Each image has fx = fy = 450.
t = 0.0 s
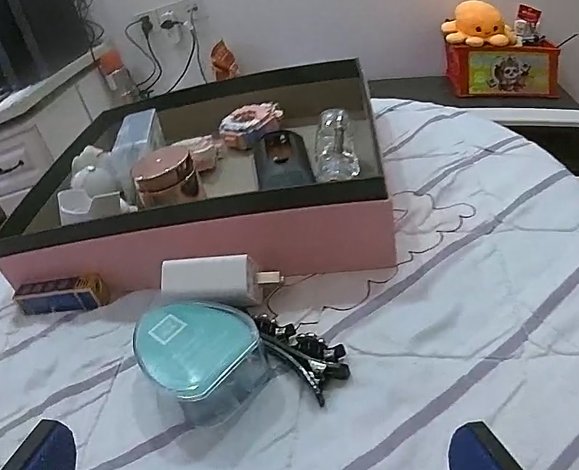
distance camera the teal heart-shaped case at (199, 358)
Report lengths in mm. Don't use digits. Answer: one hundred ninety-five millimetres
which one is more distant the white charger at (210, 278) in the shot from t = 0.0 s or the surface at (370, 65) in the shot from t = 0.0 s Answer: the surface at (370, 65) in the shot from t = 0.0 s
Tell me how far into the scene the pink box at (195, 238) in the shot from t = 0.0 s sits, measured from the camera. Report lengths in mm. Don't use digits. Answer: two hundred fifty-eight millimetres
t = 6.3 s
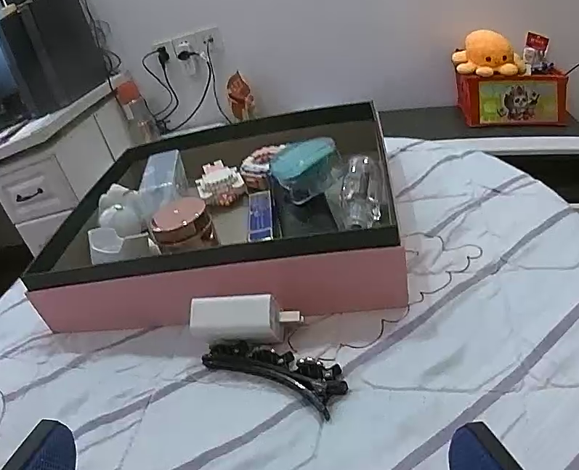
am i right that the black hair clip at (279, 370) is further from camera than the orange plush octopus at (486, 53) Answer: nope
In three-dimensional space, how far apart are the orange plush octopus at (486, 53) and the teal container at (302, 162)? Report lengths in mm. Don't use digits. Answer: one thousand thirty-six millimetres
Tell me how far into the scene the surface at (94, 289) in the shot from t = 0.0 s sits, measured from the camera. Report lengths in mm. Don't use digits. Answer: two hundred seventy-nine millimetres
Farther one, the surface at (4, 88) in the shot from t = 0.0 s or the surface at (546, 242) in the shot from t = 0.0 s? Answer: the surface at (4, 88) in the shot from t = 0.0 s
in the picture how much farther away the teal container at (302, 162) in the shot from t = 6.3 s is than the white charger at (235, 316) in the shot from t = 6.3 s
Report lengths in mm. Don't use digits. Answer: one hundred two millimetres
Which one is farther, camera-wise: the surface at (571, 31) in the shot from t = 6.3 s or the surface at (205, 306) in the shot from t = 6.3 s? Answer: the surface at (571, 31) in the shot from t = 6.3 s
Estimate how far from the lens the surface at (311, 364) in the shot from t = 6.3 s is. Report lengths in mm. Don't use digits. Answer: two hundred forty-one millimetres
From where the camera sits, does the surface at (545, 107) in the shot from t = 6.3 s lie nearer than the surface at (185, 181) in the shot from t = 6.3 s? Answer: nope
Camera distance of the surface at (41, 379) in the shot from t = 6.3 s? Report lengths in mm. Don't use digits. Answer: two hundred eighty-three millimetres
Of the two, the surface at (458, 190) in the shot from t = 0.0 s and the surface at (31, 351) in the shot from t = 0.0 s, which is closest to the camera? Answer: the surface at (31, 351) in the shot from t = 0.0 s
